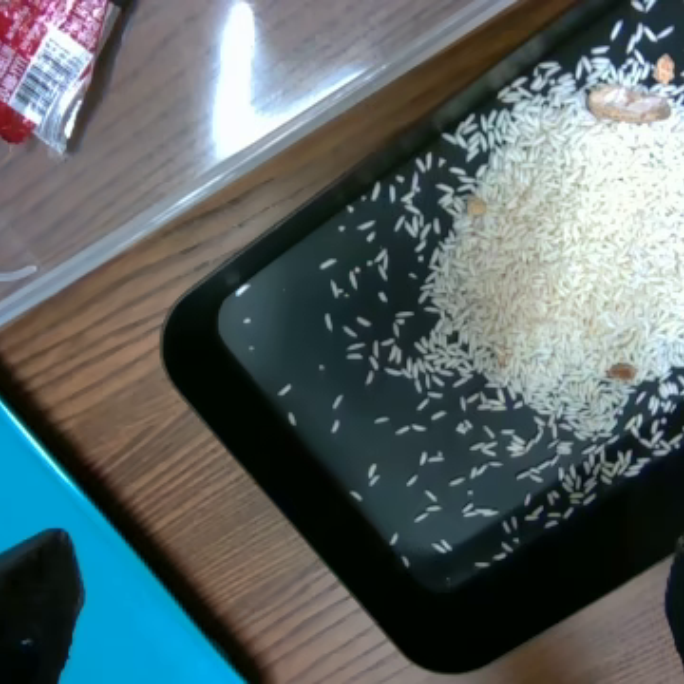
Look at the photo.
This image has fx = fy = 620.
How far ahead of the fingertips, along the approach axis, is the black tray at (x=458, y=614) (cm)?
Approximately 12.5cm

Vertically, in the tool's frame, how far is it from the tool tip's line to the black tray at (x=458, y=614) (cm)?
Down by 15.2cm

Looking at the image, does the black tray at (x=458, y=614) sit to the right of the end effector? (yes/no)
Yes

